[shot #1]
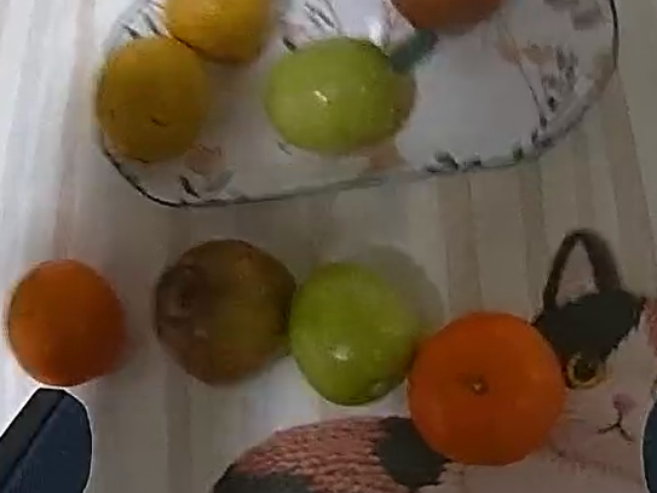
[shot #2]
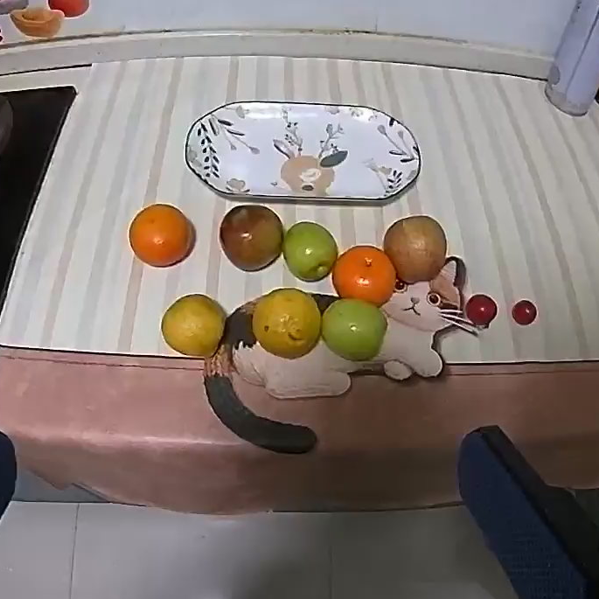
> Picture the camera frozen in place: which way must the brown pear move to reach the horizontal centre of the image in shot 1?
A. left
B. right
B
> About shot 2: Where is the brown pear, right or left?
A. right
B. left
A
